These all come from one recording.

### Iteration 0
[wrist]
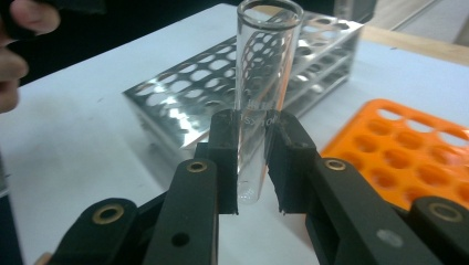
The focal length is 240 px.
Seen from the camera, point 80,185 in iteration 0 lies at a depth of 244 mm.

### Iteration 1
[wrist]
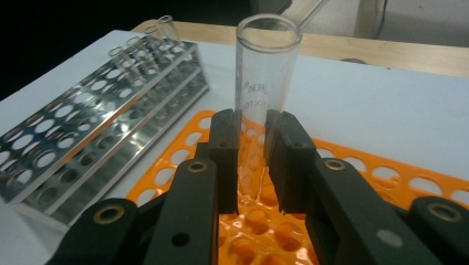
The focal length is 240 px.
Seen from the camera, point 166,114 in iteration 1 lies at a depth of 306 mm.
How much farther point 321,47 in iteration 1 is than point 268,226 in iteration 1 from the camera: 244 mm.
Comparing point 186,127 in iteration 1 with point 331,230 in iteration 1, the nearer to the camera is point 331,230 in iteration 1.
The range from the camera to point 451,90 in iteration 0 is 281 mm.
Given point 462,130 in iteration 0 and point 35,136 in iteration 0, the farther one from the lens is point 35,136 in iteration 0.
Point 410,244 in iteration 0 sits 46 mm from the camera.
